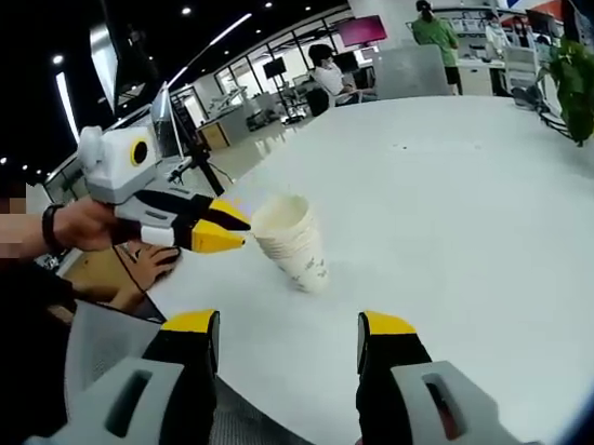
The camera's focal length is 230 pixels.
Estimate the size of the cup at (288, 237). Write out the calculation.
True size ≈ 12.8 cm
Opposite edges: (273, 199), (310, 291)
Size in pixels = √((310 - 273)² + (291 - 199)²) = 99 px
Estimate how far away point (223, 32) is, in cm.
362.7
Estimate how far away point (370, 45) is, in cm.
222.2
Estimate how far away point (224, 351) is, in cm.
24.7
